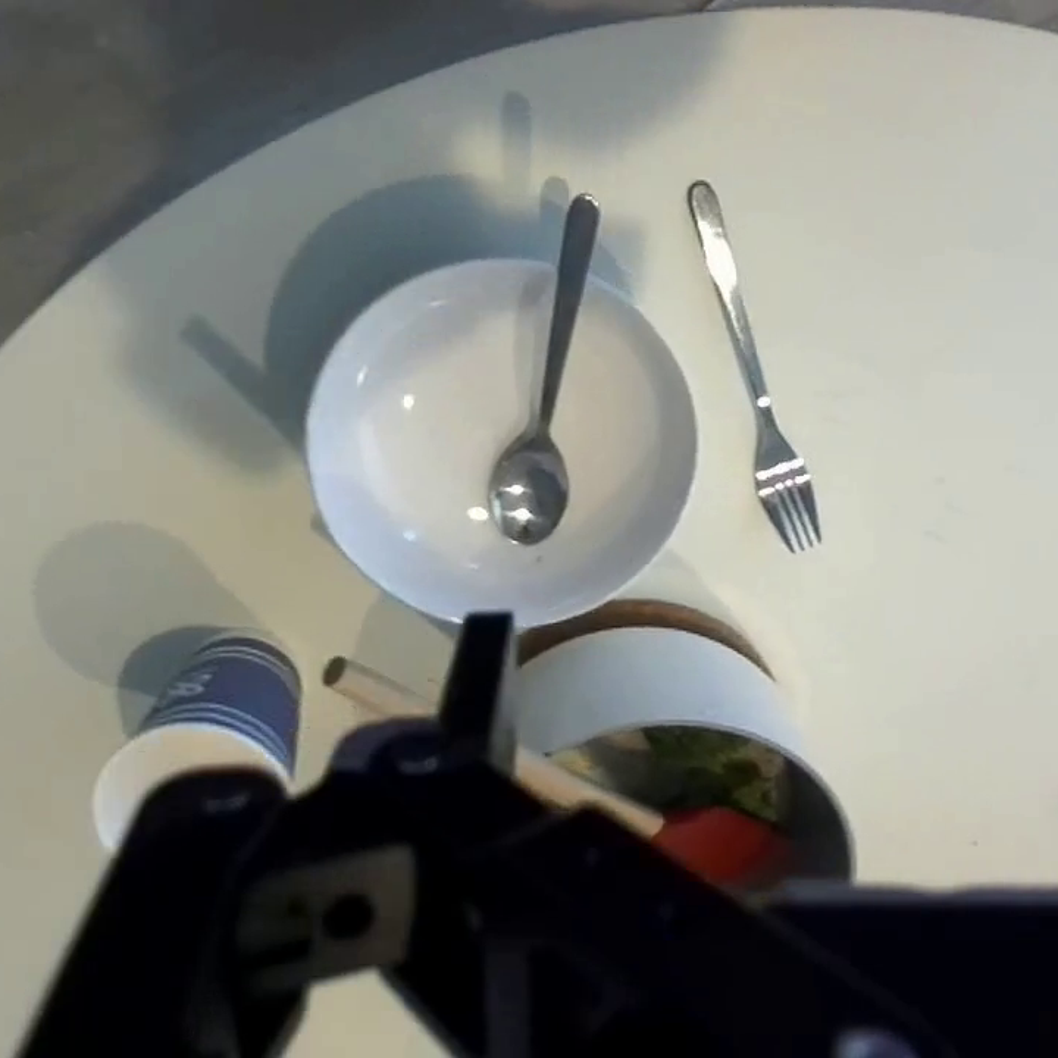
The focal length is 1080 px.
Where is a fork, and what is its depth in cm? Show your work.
Location: (748, 353)
Edge pixels: (713, 188), (799, 551)
Size in pixels = √((799 - 713)² + (551 - 188)²) = 373 px
Physical size ≈ 19.4 cm
Depth = focal length · physical size / size in pixels = 1080 · 19.4 / 373 = 56.2 cm
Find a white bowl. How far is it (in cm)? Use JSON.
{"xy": [416, 428], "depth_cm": 51.6}
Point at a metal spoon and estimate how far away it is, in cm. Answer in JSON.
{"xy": [556, 346], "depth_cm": 47.3}
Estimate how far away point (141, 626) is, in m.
0.558
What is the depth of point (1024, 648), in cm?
62.7
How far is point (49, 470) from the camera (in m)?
0.521
